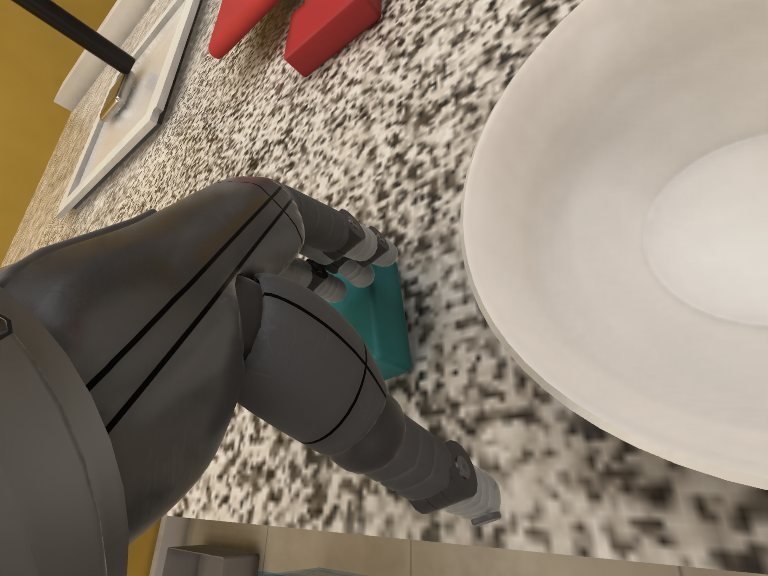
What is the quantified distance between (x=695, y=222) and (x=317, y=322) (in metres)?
0.131

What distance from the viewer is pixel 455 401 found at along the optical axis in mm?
180

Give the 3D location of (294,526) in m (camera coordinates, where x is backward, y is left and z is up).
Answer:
(-0.212, 0.044, -0.116)

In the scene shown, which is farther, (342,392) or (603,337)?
(603,337)

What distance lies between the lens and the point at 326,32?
348 millimetres

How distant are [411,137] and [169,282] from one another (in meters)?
0.223

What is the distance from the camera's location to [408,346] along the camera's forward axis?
20.2 centimetres

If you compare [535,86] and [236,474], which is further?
[236,474]

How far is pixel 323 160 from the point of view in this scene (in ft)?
1.044

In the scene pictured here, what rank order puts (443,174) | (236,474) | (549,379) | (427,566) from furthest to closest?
1. (427,566)
2. (236,474)
3. (443,174)
4. (549,379)

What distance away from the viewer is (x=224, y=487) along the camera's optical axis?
25.7cm

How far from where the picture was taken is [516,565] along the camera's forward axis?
0.956 metres

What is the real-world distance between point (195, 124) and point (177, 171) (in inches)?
2.77

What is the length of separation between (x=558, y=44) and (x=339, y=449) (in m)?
0.142

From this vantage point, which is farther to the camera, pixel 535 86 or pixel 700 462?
pixel 535 86

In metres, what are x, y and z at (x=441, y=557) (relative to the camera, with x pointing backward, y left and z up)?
(-1.067, -0.141, -0.662)

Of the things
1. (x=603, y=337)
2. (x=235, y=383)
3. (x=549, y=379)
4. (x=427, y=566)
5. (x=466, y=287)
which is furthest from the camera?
(x=427, y=566)

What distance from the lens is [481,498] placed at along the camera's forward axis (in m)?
0.113

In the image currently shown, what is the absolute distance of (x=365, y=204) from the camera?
0.267 m

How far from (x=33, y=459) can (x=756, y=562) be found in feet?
0.506

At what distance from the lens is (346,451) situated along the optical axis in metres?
0.090

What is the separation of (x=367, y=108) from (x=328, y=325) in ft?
0.852

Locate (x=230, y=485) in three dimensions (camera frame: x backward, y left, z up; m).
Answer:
(-0.254, 0.090, -0.116)
